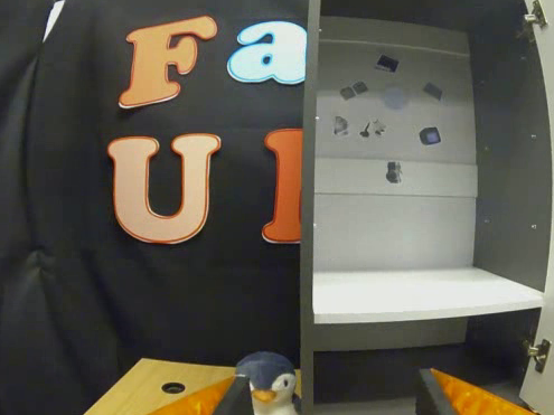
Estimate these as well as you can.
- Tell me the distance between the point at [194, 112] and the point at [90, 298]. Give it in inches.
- ~26.8 inches
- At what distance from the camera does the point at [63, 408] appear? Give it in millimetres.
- ~784 millimetres
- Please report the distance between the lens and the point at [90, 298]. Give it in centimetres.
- ~93.9 centimetres
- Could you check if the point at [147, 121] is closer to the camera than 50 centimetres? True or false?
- False
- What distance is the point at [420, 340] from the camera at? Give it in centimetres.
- ~69.2 centimetres
